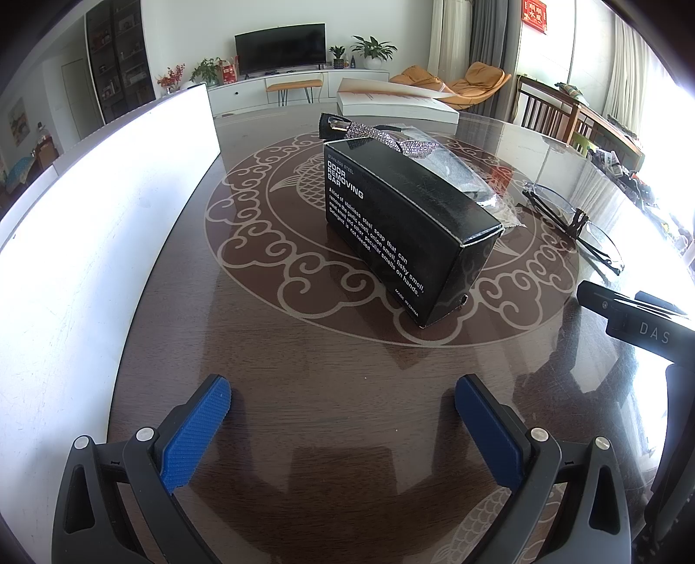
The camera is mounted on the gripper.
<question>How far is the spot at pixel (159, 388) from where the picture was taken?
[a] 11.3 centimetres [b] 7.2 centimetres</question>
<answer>a</answer>
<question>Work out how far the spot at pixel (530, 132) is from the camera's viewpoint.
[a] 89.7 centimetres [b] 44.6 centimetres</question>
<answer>b</answer>
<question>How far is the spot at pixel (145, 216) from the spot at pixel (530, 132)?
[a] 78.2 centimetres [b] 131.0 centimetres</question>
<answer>a</answer>
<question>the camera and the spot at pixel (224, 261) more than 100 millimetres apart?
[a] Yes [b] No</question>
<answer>a</answer>
